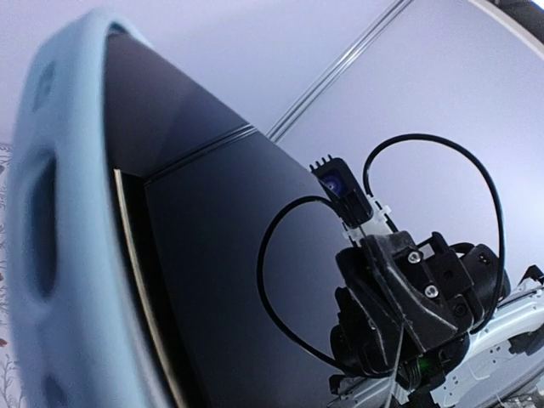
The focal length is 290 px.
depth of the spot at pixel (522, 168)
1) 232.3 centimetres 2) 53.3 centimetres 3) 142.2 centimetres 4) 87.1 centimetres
2
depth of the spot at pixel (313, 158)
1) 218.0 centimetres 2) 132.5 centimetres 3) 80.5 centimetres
3
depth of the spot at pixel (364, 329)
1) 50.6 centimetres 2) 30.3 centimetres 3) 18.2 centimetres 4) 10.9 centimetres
4
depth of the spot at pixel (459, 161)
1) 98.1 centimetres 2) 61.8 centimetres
2
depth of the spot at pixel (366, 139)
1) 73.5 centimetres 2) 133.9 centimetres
1
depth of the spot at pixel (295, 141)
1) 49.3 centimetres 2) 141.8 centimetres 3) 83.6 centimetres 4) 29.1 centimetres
3
